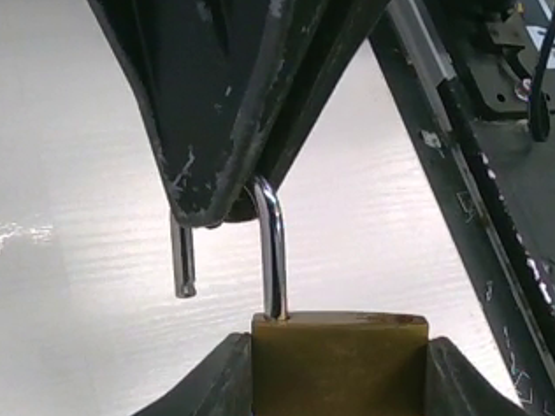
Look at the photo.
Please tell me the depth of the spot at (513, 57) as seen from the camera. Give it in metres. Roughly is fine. ~0.43 m
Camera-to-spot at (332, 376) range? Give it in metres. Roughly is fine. ~0.14 m
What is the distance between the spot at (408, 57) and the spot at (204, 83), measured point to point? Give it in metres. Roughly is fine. ~0.33 m
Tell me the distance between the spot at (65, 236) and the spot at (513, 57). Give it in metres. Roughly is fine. ~0.30 m
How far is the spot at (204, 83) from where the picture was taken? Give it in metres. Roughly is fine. ~0.13 m
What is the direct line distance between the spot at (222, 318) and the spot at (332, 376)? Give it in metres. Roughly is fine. ~0.15 m
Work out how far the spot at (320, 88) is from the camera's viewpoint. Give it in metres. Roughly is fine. ~0.13 m
